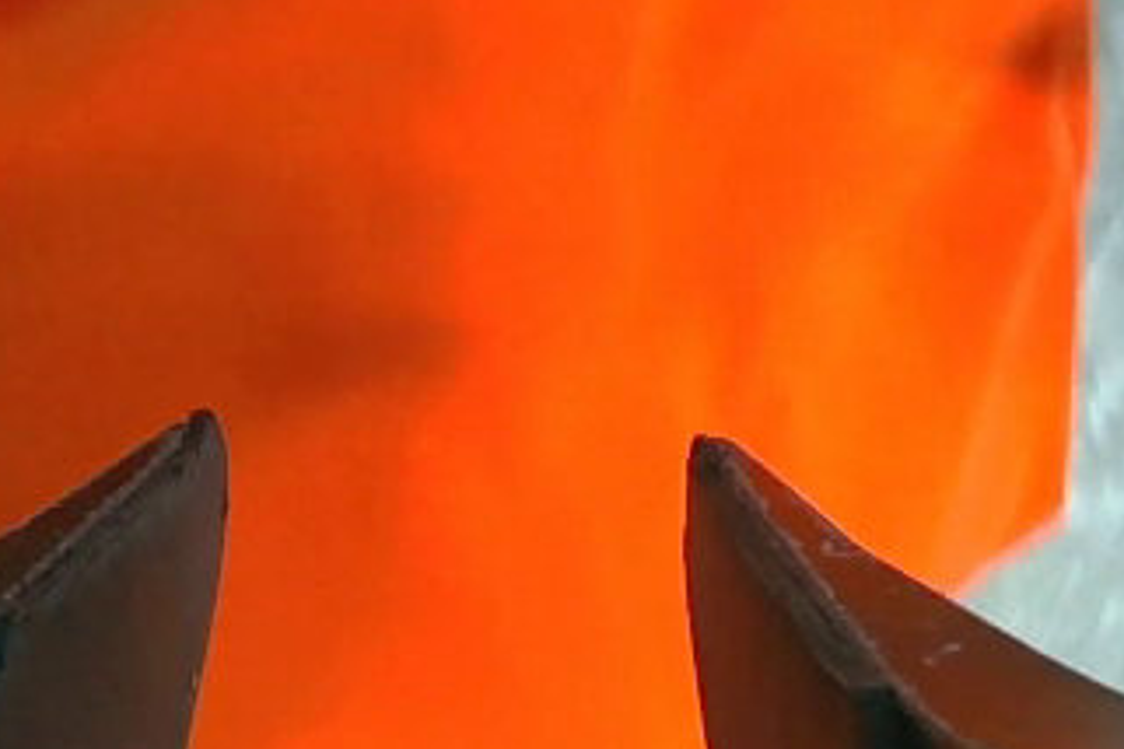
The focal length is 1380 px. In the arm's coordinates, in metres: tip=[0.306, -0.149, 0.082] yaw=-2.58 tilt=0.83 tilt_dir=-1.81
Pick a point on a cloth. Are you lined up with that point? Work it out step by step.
Cloth: at (639, 124)
Going straight down, the gripper lands at: (232, 327)
Gap right in the image: about 0.072 m
Gap up in the image: about 0.020 m
Image right, in the arm's axes = (cos(yaw), sin(yaw)) = (cos(-2.58), sin(-2.58)) = (-0.846, -0.533)
Image up, in the arm's axes = (-sin(yaw), cos(yaw)) = (0.533, -0.846)
Move = gap right * image right + gap up * image up = 0.072 * (-0.846, -0.533) + 0.020 * (0.533, -0.846) = (-0.050, -0.055) m
Goal = tip + move = (0.306, -0.149) + (-0.050, -0.055) = (0.256, -0.204) m
Distance to move = sqrt((-0.050)^2 + (-0.055)^2) = 0.074 m
Lined up (within 0.02 m)? 0.074 >= 0.02, so no
